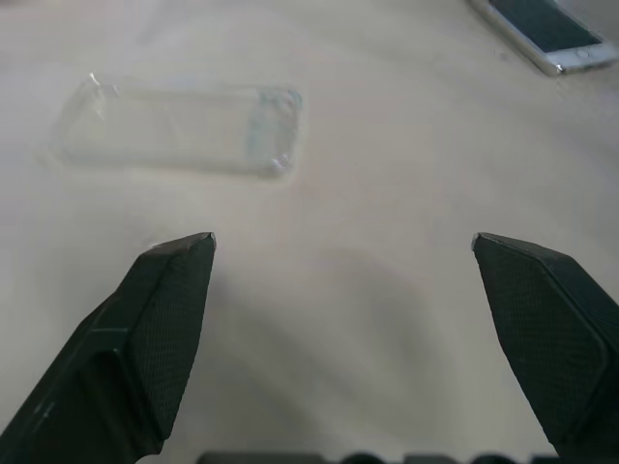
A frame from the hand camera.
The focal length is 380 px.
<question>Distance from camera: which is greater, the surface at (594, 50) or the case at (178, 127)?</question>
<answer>surface at (594, 50)</answer>
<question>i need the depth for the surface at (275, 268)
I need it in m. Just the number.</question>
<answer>0.141</answer>
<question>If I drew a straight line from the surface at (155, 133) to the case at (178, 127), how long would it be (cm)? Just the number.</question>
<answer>1.1</answer>
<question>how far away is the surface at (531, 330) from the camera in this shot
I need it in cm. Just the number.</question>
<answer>7.5</answer>
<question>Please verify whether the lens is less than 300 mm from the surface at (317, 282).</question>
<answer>yes</answer>
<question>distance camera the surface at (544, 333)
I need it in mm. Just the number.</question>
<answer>70</answer>
